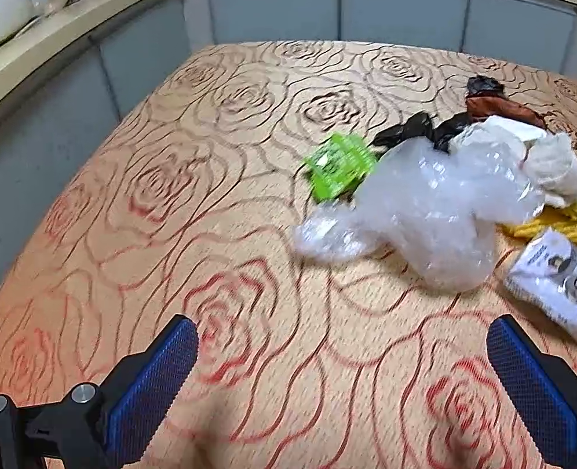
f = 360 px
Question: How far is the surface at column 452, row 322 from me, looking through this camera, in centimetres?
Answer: approx. 17.7 cm

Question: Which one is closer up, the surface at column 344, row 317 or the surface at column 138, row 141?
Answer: the surface at column 344, row 317

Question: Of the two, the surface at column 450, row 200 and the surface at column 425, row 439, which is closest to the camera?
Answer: the surface at column 425, row 439

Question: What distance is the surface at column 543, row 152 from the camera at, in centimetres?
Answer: approx. 17.4 cm

